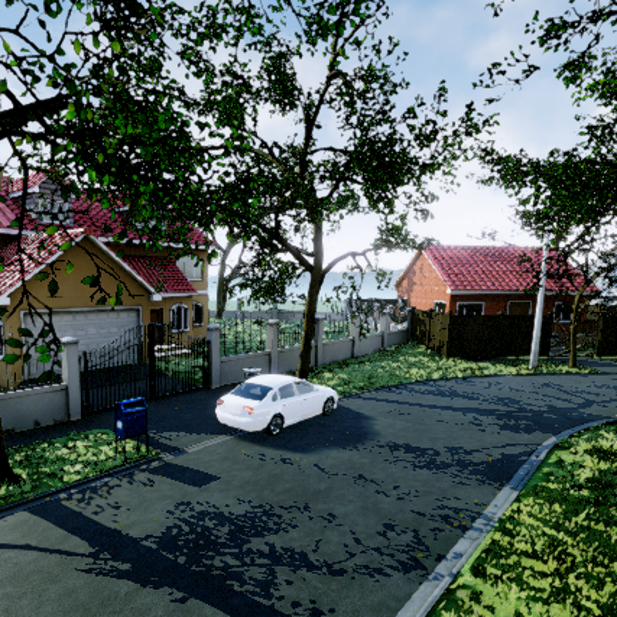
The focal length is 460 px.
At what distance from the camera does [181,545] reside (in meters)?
7.08

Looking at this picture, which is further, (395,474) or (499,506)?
(395,474)

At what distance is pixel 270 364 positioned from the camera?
68.2 ft

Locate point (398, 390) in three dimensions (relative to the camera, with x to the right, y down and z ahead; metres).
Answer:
(3.58, 3.50, 19.18)

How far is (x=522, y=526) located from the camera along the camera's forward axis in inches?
324

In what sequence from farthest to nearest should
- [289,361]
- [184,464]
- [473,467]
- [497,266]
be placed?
1. [497,266]
2. [289,361]
3. [473,467]
4. [184,464]

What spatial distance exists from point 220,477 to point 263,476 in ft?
3.21

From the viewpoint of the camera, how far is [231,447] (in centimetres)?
1178

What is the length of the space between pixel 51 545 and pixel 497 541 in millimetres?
7488

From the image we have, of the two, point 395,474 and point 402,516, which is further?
point 395,474

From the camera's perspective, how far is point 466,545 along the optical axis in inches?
306

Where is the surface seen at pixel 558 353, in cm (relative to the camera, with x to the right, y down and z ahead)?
(1446, 288, 2882)

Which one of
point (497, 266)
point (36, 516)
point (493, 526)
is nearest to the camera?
point (36, 516)

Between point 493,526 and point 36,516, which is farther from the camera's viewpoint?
point 493,526

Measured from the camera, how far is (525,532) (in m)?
8.18

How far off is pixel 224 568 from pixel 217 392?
10887mm

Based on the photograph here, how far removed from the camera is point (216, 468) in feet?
33.8

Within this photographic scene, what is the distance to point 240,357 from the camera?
755 inches

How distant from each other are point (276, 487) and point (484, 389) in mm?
13190

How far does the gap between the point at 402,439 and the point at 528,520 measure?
456 centimetres

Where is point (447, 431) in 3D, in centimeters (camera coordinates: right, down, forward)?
(407, 375, 1400)

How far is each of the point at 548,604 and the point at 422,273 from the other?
3274cm

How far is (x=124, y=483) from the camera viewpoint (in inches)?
365
